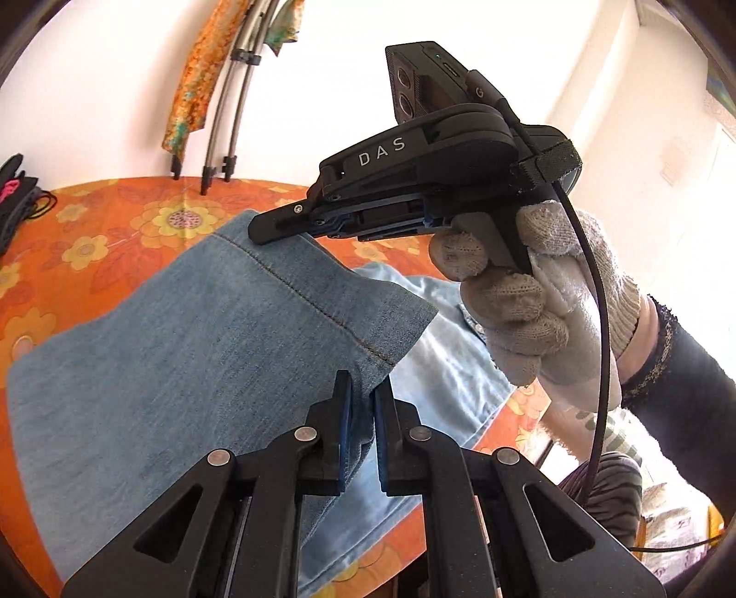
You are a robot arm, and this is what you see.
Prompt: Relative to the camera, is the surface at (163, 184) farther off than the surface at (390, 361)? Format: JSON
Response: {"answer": true}

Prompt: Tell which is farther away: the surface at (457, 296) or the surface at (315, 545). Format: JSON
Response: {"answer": "surface at (457, 296)"}

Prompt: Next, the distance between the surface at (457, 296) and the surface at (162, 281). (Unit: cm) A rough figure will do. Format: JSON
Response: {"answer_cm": 40}

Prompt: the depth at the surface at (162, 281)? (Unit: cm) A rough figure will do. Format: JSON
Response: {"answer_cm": 14}

